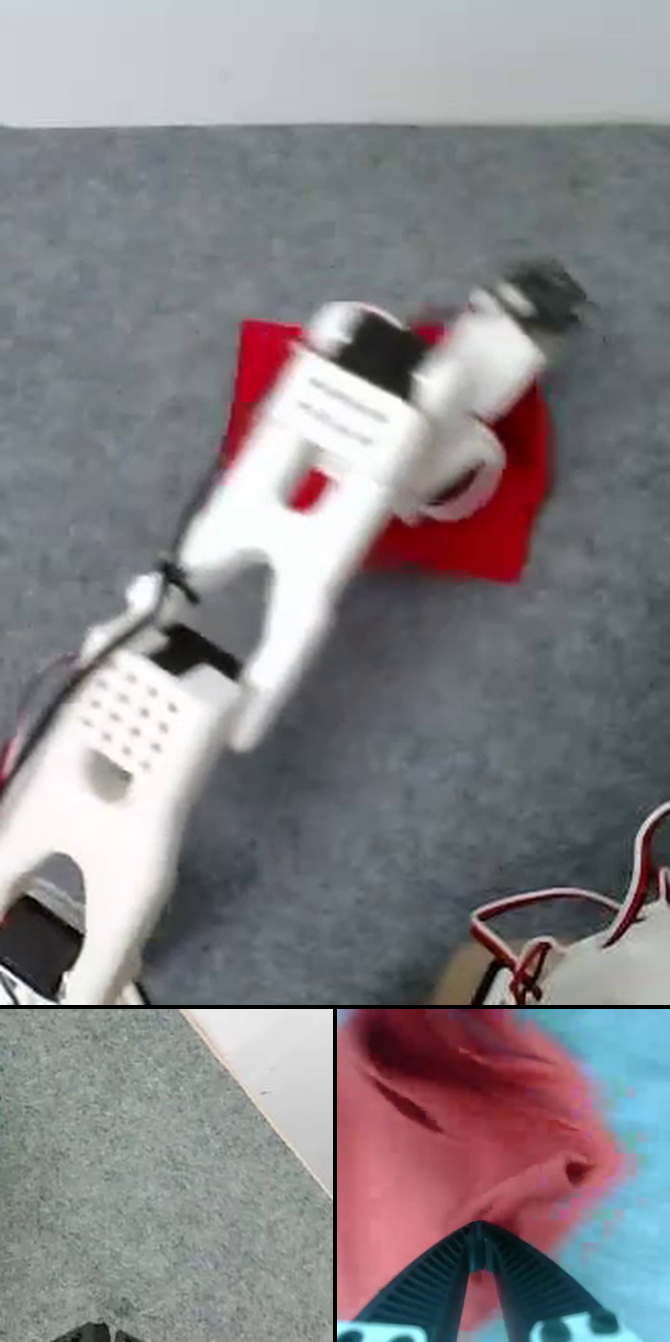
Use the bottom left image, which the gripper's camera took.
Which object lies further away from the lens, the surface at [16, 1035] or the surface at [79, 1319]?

surface at [16, 1035]

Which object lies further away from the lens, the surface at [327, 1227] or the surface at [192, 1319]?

surface at [327, 1227]

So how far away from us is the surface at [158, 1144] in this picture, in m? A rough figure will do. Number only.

0.47

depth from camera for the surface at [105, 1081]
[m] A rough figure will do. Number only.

0.47

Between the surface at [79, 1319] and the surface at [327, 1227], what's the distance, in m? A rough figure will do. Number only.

0.21

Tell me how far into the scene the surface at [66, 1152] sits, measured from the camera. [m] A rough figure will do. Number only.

0.43

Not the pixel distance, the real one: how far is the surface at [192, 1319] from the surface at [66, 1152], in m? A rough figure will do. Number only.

0.13

